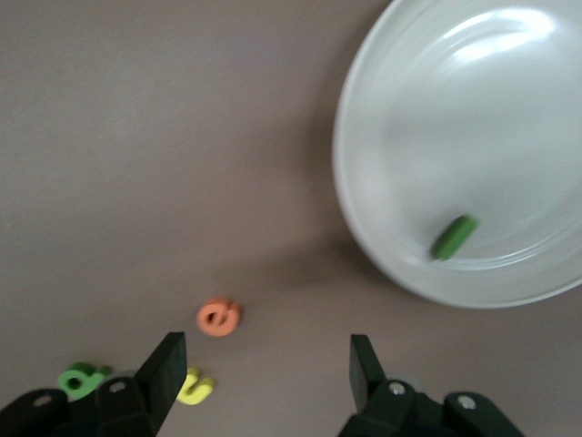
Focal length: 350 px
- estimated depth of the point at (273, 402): 26.7 cm
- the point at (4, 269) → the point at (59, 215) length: 5.8 cm
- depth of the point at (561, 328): 24.9 cm
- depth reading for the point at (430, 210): 21.8 cm
